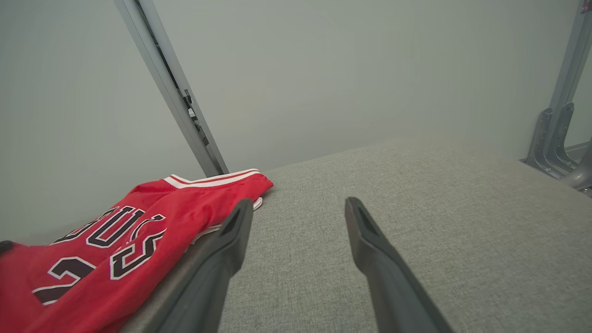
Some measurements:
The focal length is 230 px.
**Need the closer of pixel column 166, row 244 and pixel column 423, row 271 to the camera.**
pixel column 423, row 271

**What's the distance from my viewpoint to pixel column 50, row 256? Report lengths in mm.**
208

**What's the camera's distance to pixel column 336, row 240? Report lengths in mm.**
214

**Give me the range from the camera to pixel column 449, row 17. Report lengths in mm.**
500

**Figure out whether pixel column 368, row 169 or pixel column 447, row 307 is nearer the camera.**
pixel column 447, row 307

